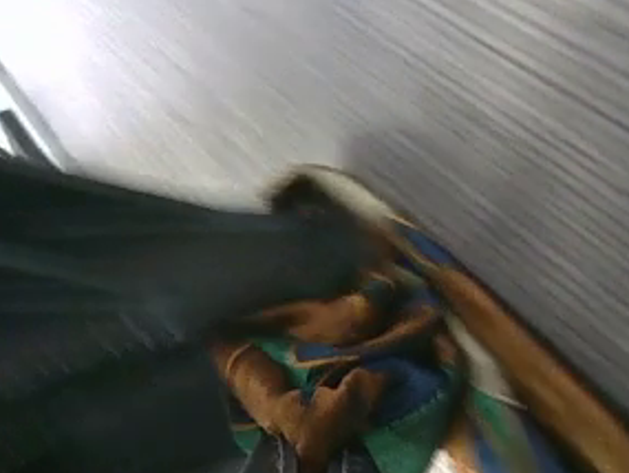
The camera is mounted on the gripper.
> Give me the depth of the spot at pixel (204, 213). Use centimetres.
Somewhere near 16.3 centimetres.
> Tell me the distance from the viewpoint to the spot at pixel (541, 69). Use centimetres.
Around 11.1 centimetres.
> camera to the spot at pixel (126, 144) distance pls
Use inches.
Approximately 13.3 inches.
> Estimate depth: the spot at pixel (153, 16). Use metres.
The camera is 0.241 metres from the spot at pixel (153, 16).
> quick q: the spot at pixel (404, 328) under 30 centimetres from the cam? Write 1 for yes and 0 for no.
1
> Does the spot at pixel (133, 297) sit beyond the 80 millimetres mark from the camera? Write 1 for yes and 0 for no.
1
